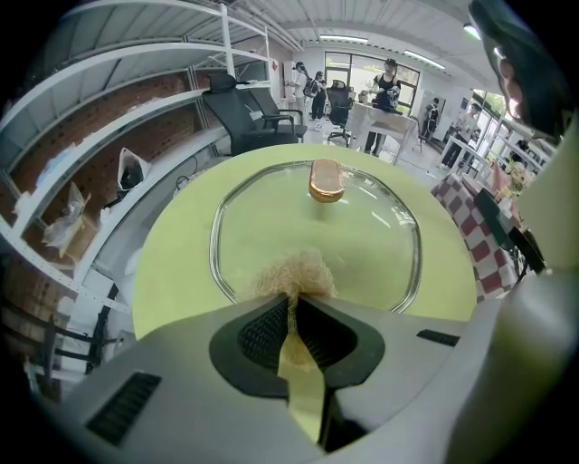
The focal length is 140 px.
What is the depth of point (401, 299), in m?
0.125
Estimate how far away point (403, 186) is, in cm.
25.0
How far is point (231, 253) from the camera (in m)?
0.170
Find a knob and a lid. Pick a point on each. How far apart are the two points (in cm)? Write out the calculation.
Knob: pixel (326, 178), depth: about 13.6 cm
Lid: pixel (317, 235), depth: about 18.3 cm
Difference in the image plane: about 6.1 cm
Depth difference = 18.3 - 13.6 = 4.7 cm
Distance = sqrt(difference in the image plane^2 + depth difference^2) = sqrt(6.1^2 + 4.7^2) = 7.7 cm
